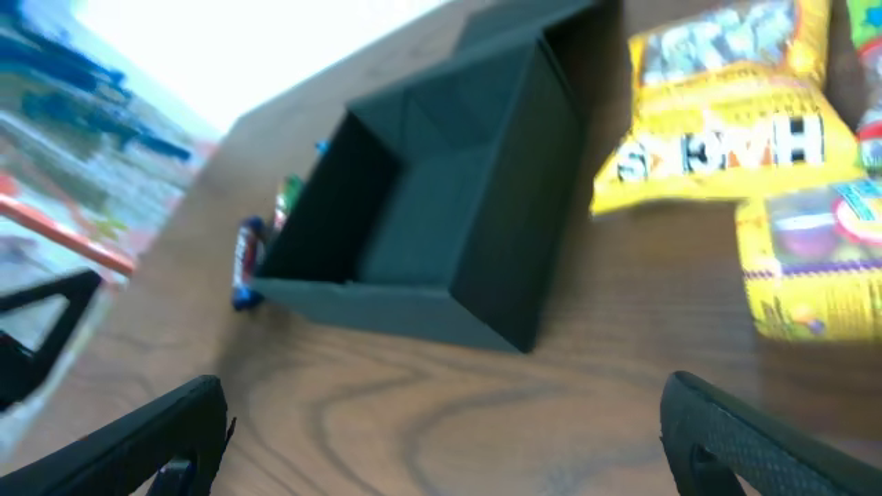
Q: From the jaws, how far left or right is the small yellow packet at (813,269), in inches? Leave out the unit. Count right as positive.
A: 4.9
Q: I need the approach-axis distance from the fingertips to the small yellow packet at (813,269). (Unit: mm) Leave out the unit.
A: 58
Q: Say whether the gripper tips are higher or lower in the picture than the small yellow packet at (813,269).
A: lower
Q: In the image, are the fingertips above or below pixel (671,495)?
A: above
